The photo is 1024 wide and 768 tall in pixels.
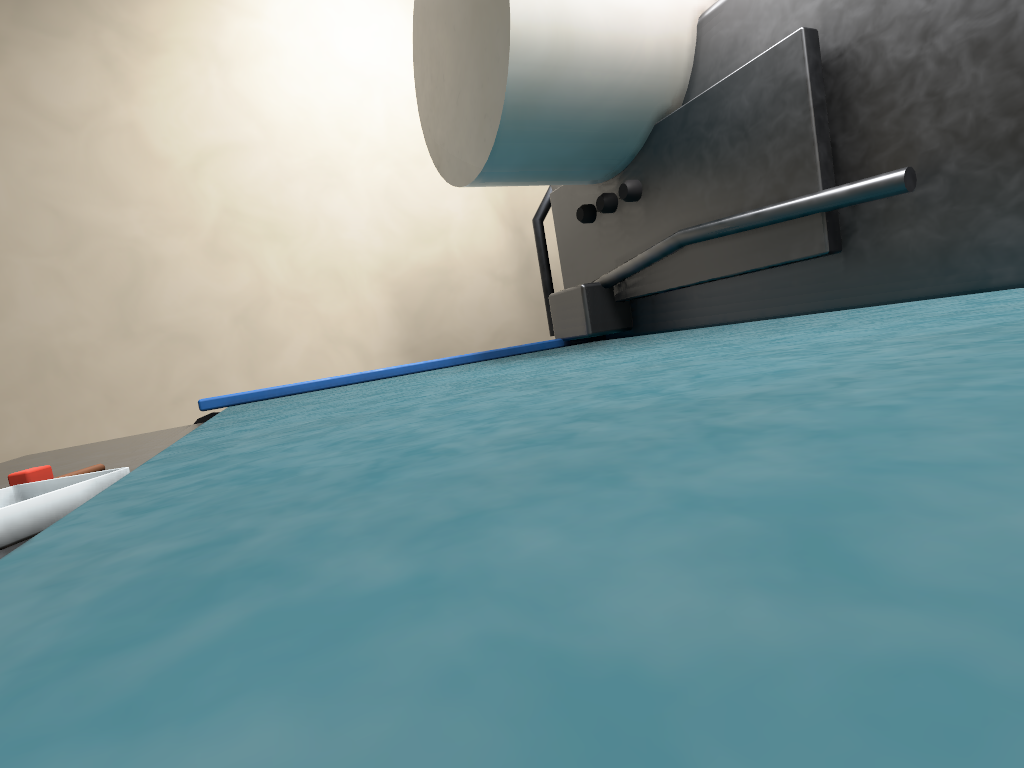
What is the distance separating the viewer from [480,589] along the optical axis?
137 millimetres

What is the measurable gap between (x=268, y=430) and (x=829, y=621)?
0.702 m

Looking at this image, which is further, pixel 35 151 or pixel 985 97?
pixel 35 151

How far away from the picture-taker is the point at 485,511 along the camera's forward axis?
0.201 m

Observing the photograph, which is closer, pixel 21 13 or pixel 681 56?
pixel 681 56

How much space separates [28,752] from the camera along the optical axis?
0.100m

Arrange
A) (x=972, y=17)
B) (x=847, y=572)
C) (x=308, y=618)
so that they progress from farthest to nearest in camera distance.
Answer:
1. (x=972, y=17)
2. (x=308, y=618)
3. (x=847, y=572)

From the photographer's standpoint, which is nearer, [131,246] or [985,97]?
[985,97]

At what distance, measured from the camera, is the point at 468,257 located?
368.4 centimetres

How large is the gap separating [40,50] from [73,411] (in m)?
1.861

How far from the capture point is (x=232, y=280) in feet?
10.013

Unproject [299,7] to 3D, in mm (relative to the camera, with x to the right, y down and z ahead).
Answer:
(-1306, -2314, 3206)

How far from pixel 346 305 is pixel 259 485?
10.445 feet

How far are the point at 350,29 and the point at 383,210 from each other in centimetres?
114.7

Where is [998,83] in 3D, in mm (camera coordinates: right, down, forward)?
(1043, -644, 1118)

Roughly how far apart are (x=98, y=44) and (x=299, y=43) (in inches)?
40.68

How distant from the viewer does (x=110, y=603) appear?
17.0 centimetres

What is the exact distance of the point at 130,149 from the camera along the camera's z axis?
9.319 feet

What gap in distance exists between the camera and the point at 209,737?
0.315 feet

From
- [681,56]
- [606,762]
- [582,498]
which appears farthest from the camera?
[681,56]

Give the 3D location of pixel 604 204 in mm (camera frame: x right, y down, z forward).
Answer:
(372, -721, 2096)

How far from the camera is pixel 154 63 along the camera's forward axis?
9.471 ft

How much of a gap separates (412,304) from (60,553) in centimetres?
335.8
